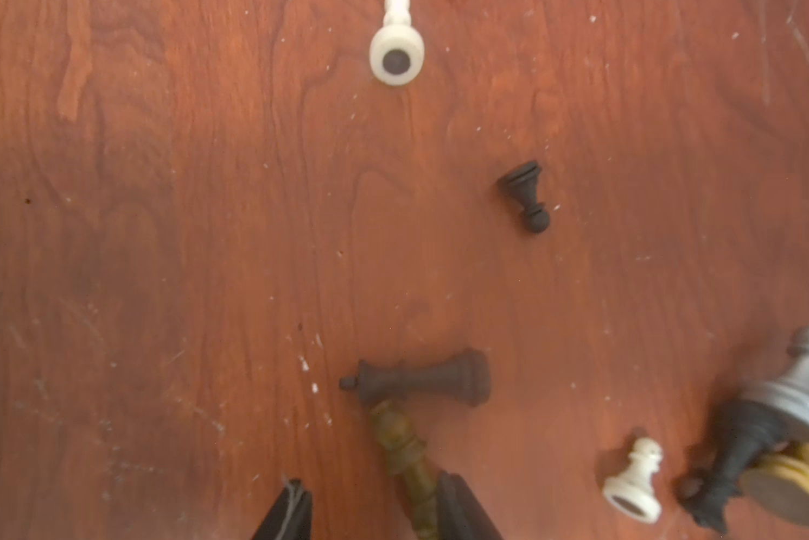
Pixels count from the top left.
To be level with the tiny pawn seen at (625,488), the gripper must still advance 2 cm.
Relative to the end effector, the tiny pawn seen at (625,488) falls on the right.
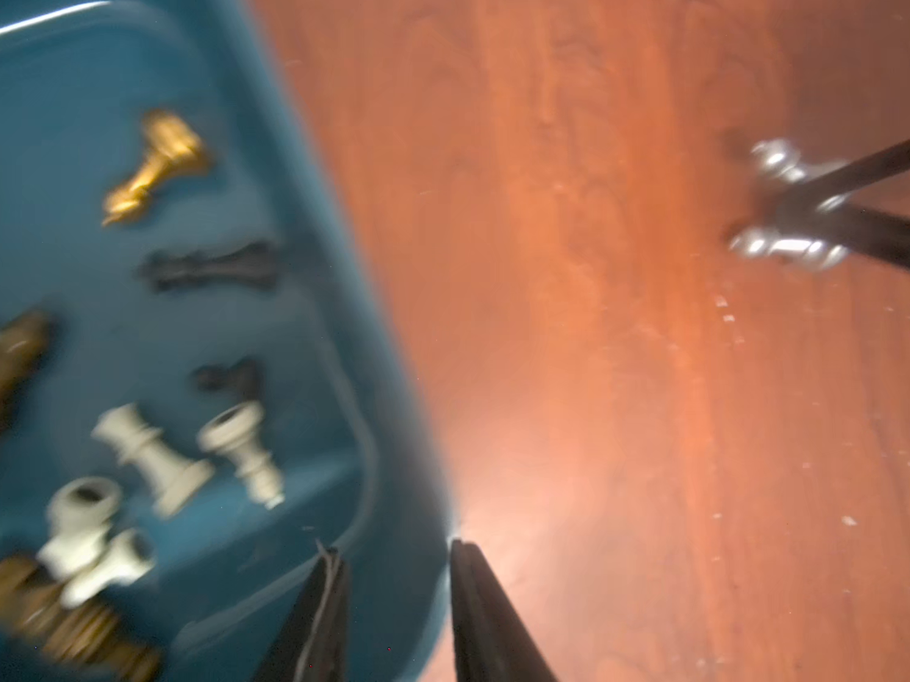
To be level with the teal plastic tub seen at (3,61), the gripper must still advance 11 cm.
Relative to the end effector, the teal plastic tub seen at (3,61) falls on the left.
